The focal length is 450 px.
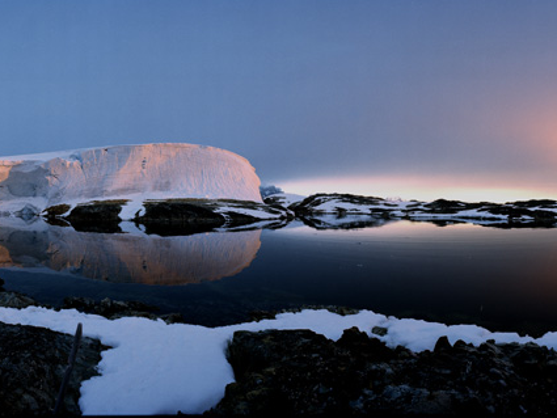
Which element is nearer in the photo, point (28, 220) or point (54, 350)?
point (54, 350)

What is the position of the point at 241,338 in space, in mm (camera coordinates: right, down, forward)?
(-561, 2466, 8892)

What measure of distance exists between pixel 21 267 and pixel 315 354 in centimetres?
2311

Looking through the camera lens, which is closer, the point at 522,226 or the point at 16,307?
the point at 16,307

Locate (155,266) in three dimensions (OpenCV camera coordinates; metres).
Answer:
(-5.91, 3.01, 25.50)

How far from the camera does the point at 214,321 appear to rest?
13.9 m

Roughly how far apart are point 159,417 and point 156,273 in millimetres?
17402

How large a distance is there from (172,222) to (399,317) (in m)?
66.7

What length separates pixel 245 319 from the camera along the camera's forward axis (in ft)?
45.6

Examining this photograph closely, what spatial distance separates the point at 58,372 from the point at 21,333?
156 cm

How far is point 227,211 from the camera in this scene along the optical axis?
7795cm

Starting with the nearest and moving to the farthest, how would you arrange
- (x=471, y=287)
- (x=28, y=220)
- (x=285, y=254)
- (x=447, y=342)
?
(x=447, y=342) → (x=471, y=287) → (x=285, y=254) → (x=28, y=220)

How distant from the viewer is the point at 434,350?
750 cm

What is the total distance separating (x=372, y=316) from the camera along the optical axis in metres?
11.5

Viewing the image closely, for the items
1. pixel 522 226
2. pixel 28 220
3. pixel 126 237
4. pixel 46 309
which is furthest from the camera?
pixel 28 220

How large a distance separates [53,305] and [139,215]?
64728 mm

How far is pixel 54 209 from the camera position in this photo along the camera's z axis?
8789 cm

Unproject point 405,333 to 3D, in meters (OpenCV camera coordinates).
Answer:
(2.80, 2.70, 9.29)

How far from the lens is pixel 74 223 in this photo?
73.2 m

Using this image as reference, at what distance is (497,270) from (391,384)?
16.8m

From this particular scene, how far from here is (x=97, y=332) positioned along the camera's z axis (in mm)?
10178

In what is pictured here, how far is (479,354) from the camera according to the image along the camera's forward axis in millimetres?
6803

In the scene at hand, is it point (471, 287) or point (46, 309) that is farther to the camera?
point (471, 287)
